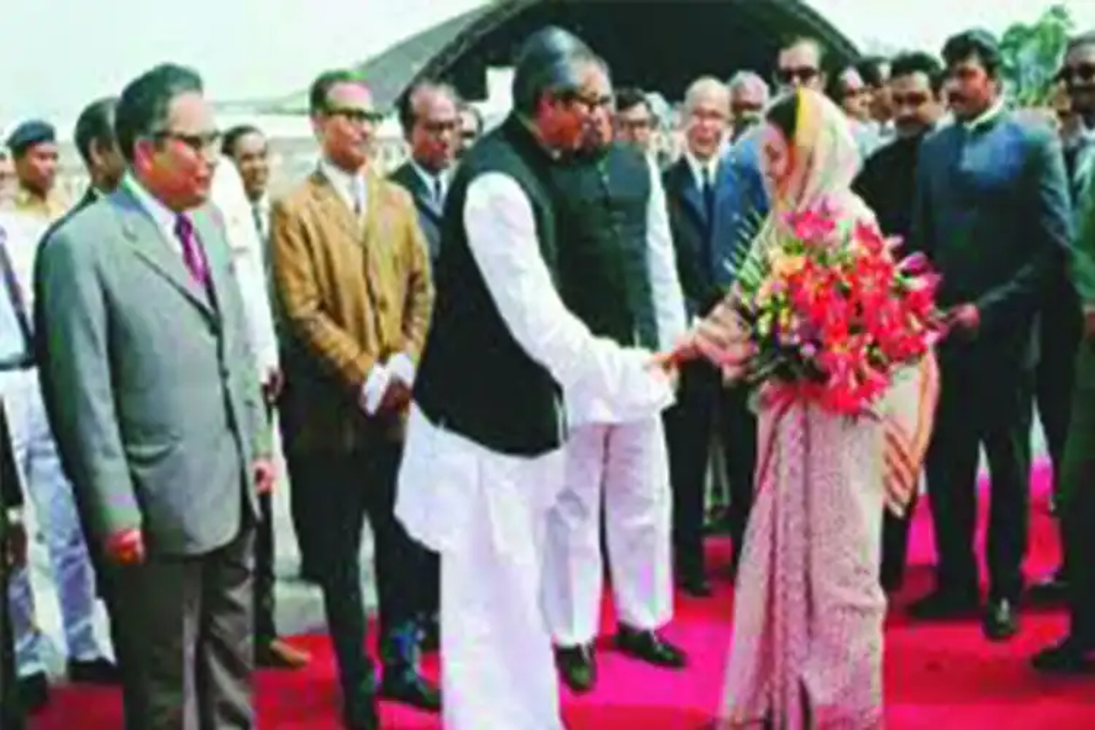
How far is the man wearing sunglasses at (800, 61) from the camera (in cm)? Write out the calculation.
Edges: (799, 37), (799, 86)
Actual span ≈ 18.2 cm
Span in the image = 86 - 37 = 49 px
Focal length ≈ 1840 px
Depth = focal length · actual span / span in the image = 1840 · 18.2 / 49 = 683.4 cm
